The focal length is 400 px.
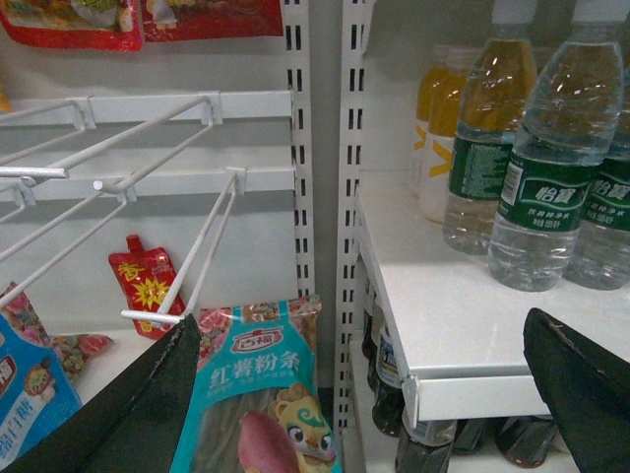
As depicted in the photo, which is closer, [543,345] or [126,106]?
[543,345]

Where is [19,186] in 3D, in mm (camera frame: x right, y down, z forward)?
(-382, -76, 490)

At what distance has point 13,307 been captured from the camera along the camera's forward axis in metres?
0.378

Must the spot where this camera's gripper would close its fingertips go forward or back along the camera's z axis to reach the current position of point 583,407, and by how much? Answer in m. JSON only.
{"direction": "back", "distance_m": 0.018}

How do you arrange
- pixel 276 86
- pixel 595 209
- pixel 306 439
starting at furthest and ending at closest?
pixel 276 86
pixel 306 439
pixel 595 209

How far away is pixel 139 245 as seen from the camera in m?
0.573

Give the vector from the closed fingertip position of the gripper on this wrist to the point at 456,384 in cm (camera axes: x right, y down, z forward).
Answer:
(8.1, 7.1, 16.8)

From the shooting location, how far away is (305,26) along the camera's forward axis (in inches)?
18.45

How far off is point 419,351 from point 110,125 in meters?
0.437

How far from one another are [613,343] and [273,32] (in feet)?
1.361

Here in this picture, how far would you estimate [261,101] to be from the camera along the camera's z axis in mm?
471

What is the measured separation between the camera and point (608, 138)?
28.4 cm

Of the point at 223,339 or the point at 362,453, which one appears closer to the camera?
the point at 362,453

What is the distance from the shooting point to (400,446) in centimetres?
47.5

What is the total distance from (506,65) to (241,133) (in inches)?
12.55

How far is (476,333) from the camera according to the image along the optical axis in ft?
0.994

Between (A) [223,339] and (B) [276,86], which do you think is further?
(A) [223,339]

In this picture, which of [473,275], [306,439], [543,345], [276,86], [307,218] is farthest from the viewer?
[307,218]

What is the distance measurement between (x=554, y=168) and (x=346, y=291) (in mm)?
423

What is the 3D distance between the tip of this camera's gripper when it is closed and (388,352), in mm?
400

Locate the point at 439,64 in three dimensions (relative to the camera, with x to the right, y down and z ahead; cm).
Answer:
(12.6, -20.0, 42.9)

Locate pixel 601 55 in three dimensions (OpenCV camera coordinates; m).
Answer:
(0.190, -0.132, 0.269)

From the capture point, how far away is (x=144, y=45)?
0.442m

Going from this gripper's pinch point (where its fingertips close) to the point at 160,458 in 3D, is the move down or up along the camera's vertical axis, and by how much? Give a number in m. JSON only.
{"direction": "down", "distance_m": 0.021}

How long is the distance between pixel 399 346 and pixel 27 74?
50.1 centimetres

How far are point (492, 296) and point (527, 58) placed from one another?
0.662ft

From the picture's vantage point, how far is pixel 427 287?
35.7 centimetres
